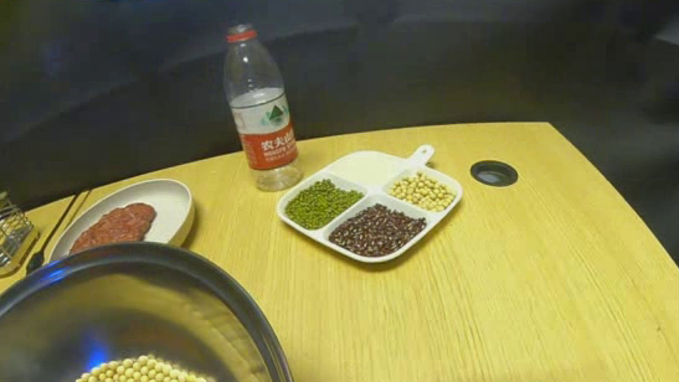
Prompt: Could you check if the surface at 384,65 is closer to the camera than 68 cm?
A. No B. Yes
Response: B

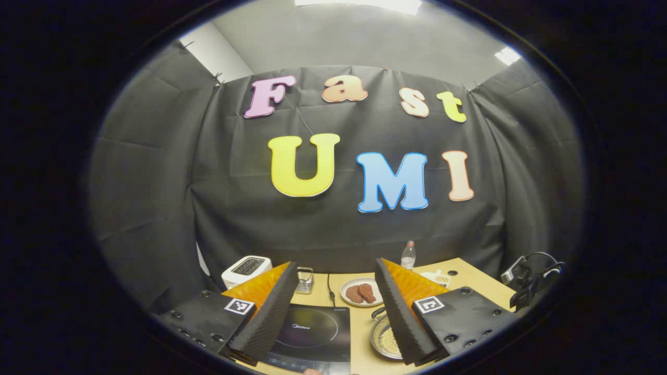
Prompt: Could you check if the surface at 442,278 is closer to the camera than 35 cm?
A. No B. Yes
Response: A

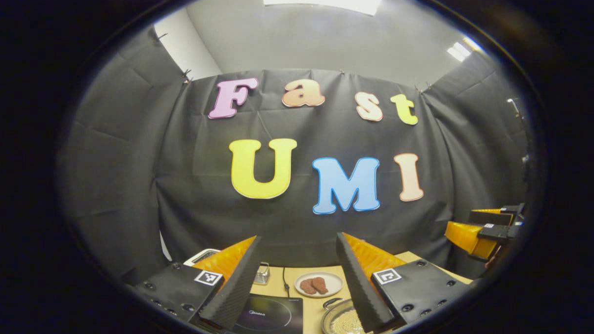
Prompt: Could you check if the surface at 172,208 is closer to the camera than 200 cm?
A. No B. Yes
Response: B

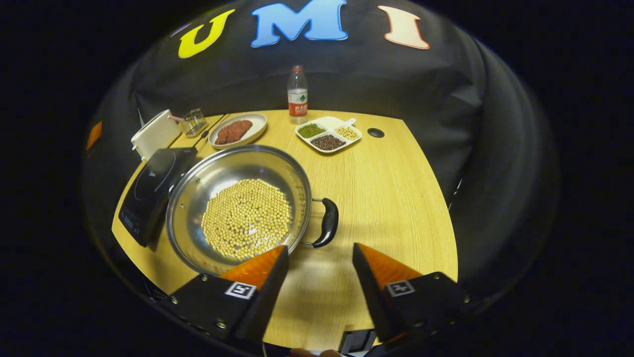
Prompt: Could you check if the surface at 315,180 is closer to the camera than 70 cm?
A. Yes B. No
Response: A

